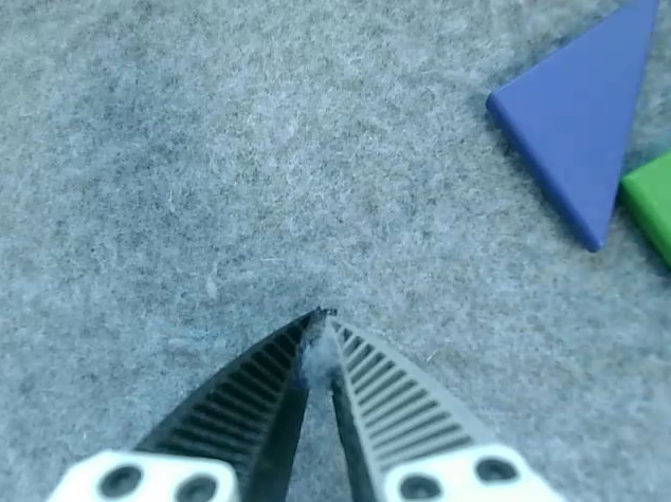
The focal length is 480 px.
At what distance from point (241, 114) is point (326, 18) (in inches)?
1.44

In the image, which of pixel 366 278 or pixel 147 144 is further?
pixel 147 144

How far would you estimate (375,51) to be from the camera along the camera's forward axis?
13.4 centimetres

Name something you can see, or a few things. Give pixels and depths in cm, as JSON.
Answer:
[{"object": "green square", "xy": [656, 203], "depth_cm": 10.5}, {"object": "dark blue triangle", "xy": [590, 114], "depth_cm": 11.1}]

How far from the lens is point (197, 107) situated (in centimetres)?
14.6

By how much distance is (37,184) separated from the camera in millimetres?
158

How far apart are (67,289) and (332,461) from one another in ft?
0.322

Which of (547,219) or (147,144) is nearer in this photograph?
(547,219)

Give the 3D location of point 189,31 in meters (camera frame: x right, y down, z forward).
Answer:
(-0.045, -0.068, 0.149)

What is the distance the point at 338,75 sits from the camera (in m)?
0.136

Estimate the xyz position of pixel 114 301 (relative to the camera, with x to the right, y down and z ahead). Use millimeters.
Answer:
(-68, 16, 148)

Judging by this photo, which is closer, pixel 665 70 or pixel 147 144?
pixel 665 70

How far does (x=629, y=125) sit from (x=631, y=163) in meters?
0.010

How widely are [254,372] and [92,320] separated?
75 mm

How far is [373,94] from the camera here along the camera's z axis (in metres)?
0.133

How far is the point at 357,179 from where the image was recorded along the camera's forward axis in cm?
13.2

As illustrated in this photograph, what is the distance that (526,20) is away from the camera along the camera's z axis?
0.407ft

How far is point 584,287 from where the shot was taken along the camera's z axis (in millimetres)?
116
